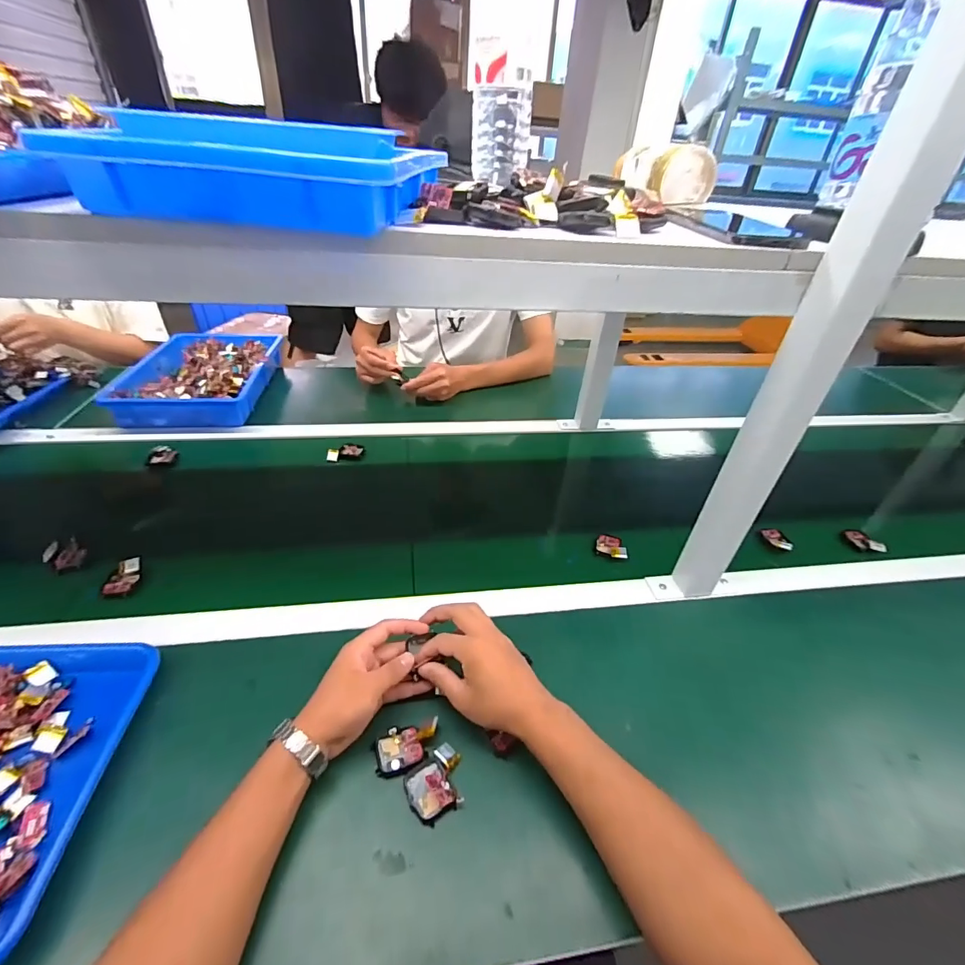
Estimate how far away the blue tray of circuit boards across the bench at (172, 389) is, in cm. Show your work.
Endpoints: (99, 391), (264, 390)
Physical size ≈ 35.6 cm
Apparent size = √((264 − 99)² + (391 − 390)²) = 165 px
Focal length ≈ 450 px
Depth = focal length × physical size / apparent size = 450 × 35.6 / 165 = 97.1 cm
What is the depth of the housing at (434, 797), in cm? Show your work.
Endpoints: (414, 770), (445, 814)
Physical size ≈ 4.9 cm
Apparent size = √((445 − 414)² + (814 − 770)²) = 54 px
Depth = focal length × physical size / apparent size = 450 × 4.9 / 54 = 40.8 cm
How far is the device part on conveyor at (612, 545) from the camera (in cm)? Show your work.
Endpoints: (594, 544), (627, 553)
Physical size ≈ 5.2 cm
Apparent size = √((627 − 594)² + (553 − 544)²) = 34 px
Depth = focal length × physical size / apparent size = 450 × 5.2 / 34 = 68.8 cm
